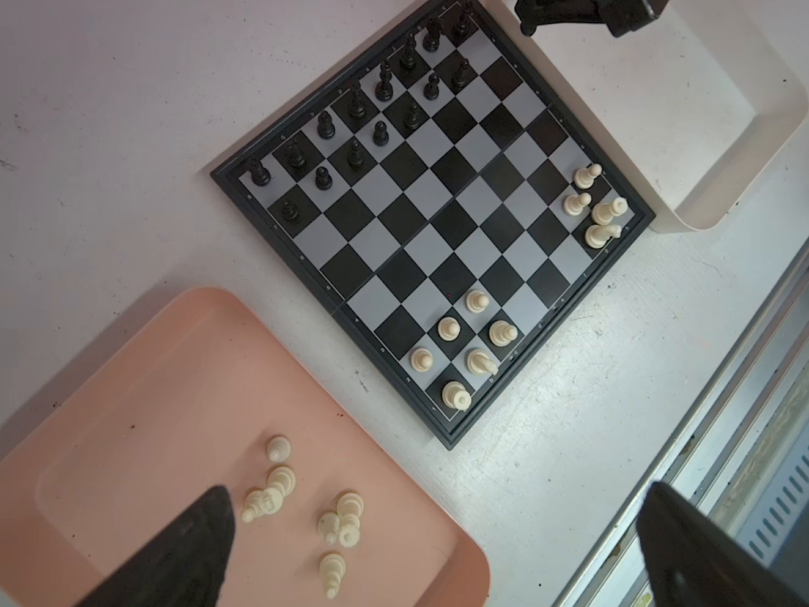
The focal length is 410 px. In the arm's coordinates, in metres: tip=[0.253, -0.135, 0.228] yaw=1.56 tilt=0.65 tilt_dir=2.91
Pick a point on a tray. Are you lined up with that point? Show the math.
Tray: at (97, 491)
Spot straight below the gripper: (380, 404)
Error right in the image ≈ -0.185 m
Error up in the image ≈ -0.046 m
Image right, in the arm's axes = (cos(yaw), sin(yaw)) = (cos(1.56), sin(1.56)) = (0.011, 1.000)
Image up, in the arm's axes = (-sin(yaw), cos(yaw)) = (-1.000, 0.011)
Move = error right × image right + error up × image up = -0.185 × (0.011, 1.000) + (-0.046) × (-1.000, 0.011) = (0.044, -0.186) m
Goal = tip + move = (0.253, -0.135) + (0.044, -0.186) = (0.297, -0.321) m
Distance to move = √(0.044² + (-0.186)²) = 0.191 m
Lined up (within 0.02 m)? 0.191 ≥ 0.02, so no
